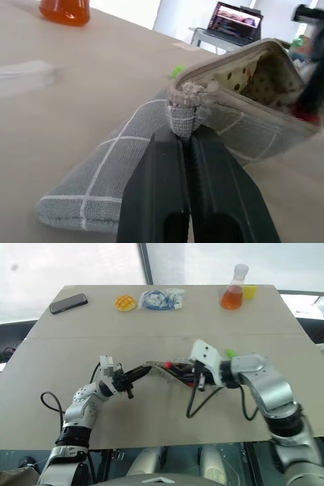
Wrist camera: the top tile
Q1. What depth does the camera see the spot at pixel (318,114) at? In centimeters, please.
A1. Looks like 17.2 centimeters.

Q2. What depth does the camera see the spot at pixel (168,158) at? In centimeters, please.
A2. Looks like 7.1 centimeters.

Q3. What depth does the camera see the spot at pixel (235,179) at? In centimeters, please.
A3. Looks like 6.7 centimeters.

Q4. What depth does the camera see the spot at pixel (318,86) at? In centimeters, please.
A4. Looks like 16.9 centimeters.

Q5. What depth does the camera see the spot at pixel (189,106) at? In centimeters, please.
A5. Looks like 8.1 centimeters.

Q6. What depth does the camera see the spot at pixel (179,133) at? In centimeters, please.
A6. Looks like 8.2 centimeters.

